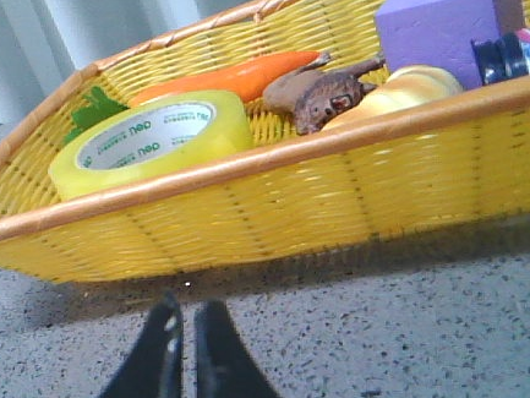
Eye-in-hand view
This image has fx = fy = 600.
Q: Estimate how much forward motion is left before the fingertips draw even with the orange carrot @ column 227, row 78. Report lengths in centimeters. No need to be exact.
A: 33cm
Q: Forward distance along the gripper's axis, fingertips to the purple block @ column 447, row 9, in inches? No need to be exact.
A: 9in
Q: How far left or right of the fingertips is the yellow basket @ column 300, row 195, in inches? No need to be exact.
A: right by 2in
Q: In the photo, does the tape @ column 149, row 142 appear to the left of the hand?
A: yes
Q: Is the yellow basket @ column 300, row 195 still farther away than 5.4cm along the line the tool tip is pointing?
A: yes
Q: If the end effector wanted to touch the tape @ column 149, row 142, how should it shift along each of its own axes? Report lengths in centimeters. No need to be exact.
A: left by 2cm; down by 4cm; forward by 26cm
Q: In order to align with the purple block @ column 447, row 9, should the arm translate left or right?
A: right
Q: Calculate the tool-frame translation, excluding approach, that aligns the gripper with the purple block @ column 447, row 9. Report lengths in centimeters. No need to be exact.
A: right by 14cm; up by 4cm
